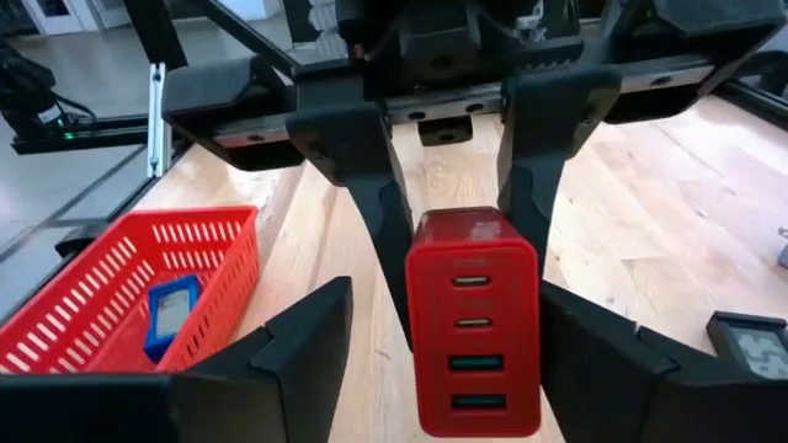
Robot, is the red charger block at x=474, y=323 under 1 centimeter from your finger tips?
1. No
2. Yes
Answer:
1
